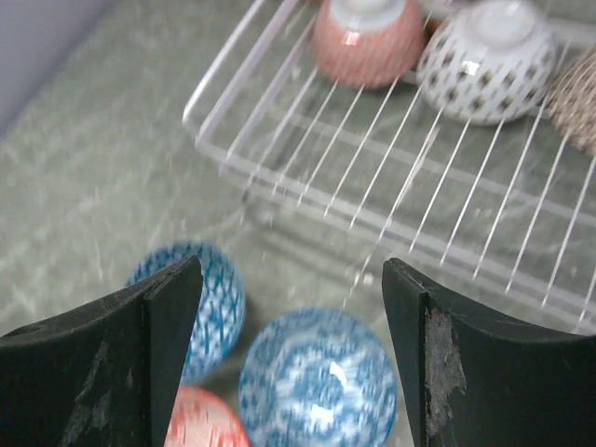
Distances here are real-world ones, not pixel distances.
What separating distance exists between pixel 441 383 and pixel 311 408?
24.9cm

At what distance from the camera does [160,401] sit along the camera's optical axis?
10.5cm

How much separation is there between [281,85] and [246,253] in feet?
0.68

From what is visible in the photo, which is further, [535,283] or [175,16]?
[175,16]

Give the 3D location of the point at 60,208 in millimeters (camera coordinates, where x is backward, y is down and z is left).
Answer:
(-432, -15, 292)

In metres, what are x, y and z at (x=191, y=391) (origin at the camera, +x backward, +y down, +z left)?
(-0.282, 0.133, 0.088)

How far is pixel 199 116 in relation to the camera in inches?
17.27

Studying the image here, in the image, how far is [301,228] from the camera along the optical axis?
1.219ft

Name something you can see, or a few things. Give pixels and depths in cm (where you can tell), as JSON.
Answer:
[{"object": "white wire dish rack", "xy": [216, 78]}, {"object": "swirl-patterned blue ceramic bowl", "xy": [317, 377], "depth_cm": 31.3}]

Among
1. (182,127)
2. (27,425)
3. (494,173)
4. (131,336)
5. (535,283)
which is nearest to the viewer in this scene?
(27,425)

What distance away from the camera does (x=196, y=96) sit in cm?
27.0

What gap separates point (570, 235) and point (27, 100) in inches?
26.42

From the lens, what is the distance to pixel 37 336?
0.07 metres

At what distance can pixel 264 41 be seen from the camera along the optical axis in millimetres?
324

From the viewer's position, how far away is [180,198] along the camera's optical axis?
0.41 m

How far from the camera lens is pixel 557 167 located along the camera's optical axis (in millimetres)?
347

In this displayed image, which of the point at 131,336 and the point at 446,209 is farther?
the point at 446,209

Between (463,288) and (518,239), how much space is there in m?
0.07
